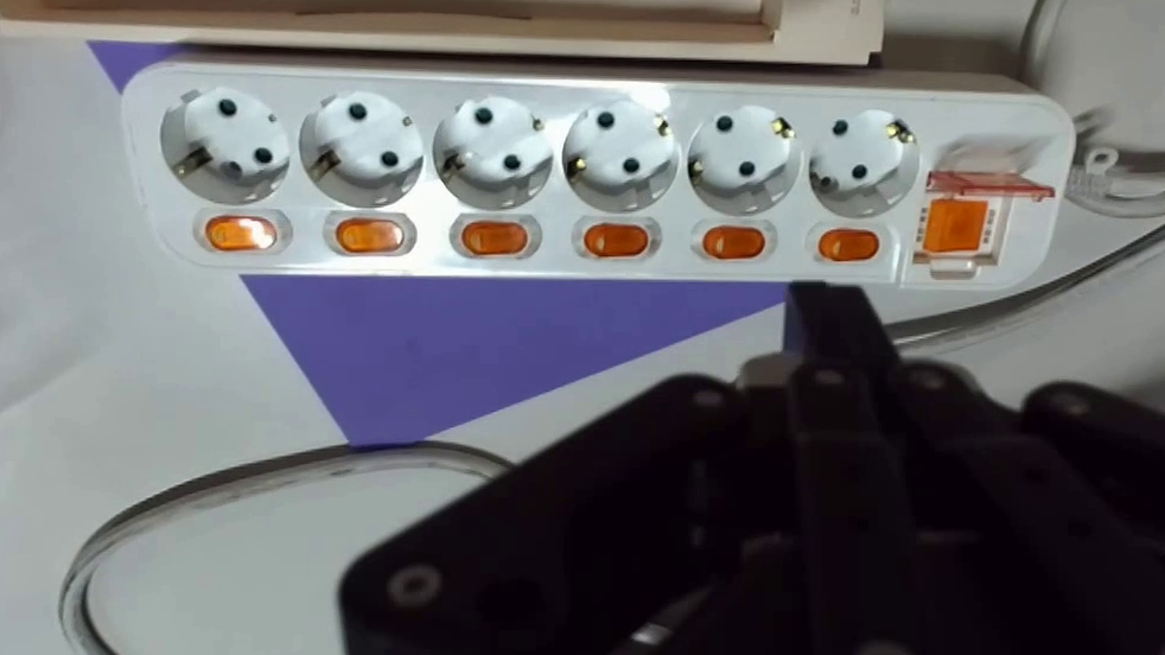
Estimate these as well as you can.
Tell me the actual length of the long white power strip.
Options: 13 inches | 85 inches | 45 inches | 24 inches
13 inches
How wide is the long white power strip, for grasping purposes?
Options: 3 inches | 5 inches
3 inches
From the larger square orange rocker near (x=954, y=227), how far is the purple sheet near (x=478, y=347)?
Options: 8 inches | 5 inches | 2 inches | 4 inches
8 inches
